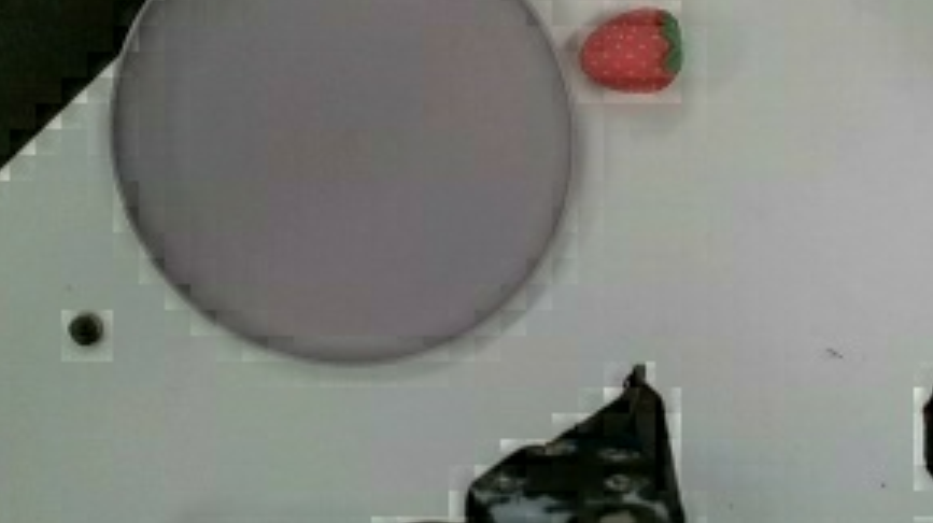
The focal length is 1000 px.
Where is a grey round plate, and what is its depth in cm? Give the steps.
Location: (340, 127)
Opposite edges: (111, 132), (573, 132)
Apparent span = 573 - 111 = 462 px
Physical span ≈ 23.3 cm
Depth = focal length × physical span / apparent span = 1000 × 23.3 / 462 = 50.4 cm
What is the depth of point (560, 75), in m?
0.516
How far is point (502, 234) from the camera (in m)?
0.511
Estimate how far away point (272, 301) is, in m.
0.511
